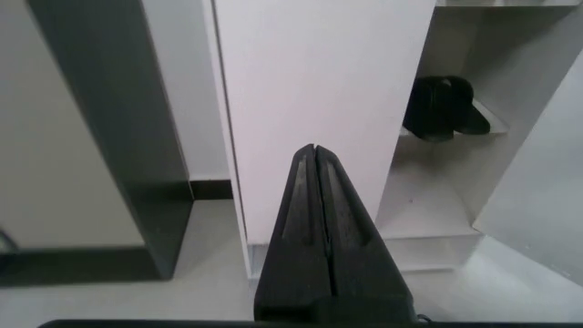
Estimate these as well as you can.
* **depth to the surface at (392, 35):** 34.4 centimetres.
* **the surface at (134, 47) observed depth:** 50.5 centimetres.
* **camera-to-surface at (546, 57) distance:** 43.8 centimetres.
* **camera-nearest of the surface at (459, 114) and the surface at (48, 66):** The surface at (48, 66).
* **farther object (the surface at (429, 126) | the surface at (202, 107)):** The surface at (202, 107).
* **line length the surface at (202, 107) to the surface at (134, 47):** 19.1 centimetres.
